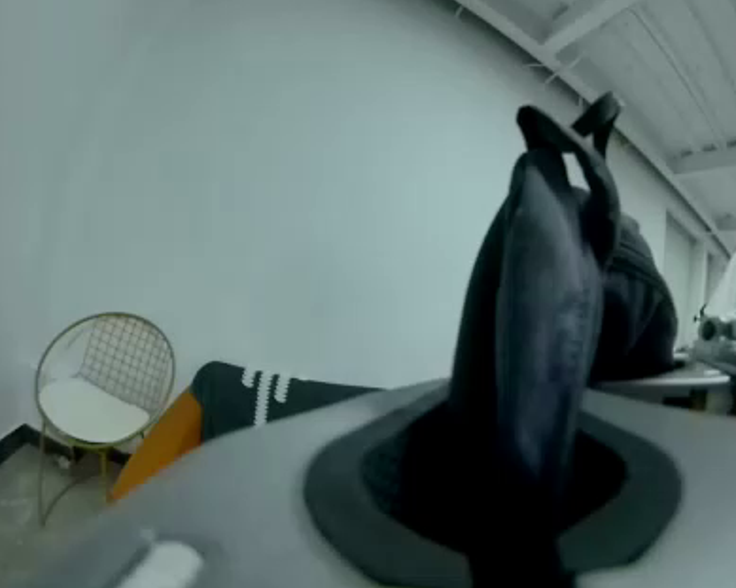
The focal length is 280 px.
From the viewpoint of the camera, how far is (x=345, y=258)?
53.27 inches

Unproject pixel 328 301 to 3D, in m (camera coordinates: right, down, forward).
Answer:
(-0.180, 0.035, 1.359)

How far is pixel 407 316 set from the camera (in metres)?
1.45

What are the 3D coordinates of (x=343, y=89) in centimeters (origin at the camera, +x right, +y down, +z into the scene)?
(-18.2, -98.0, 122.7)

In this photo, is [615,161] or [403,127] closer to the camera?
[403,127]

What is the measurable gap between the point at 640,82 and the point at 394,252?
223.1 centimetres

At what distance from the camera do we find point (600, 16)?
0.73m

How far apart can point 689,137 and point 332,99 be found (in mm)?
3002

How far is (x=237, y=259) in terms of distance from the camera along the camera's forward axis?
1244 millimetres

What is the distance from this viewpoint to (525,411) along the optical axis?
0.07 m

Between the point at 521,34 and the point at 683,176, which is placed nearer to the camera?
the point at 521,34

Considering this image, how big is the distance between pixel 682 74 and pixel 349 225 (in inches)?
97.41

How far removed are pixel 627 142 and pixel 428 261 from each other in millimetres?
2358

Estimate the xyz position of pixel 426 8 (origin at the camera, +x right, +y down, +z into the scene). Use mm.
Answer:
(213, -1711, 1200)

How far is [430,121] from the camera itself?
52.49 inches

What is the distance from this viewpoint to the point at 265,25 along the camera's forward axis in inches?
42.44

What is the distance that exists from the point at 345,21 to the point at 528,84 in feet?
4.19

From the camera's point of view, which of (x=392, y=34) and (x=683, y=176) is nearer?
(x=392, y=34)

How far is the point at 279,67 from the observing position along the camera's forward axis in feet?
3.75

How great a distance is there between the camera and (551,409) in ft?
0.22

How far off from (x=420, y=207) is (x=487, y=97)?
0.86 meters
